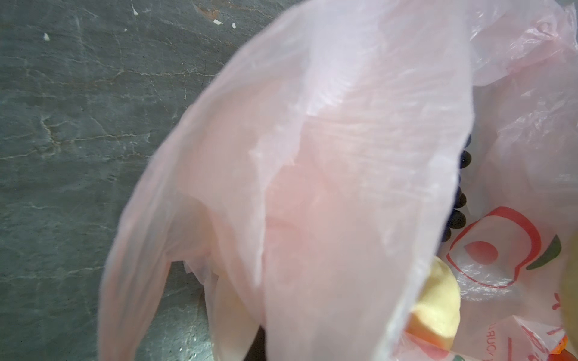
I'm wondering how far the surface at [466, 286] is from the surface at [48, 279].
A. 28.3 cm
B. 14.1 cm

A

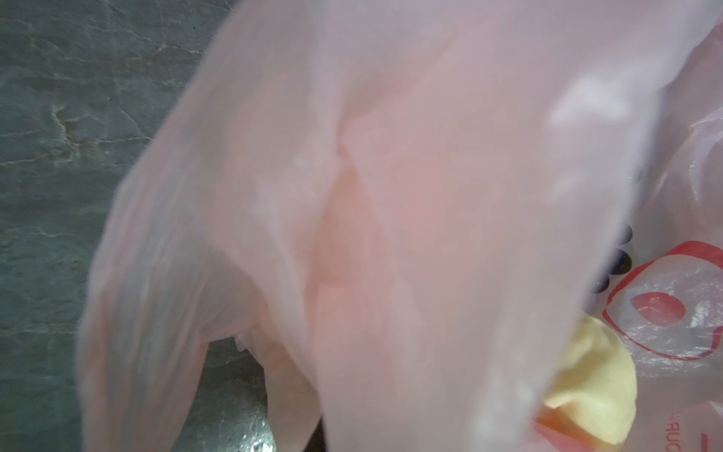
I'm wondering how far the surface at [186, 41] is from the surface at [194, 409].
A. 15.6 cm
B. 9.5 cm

A

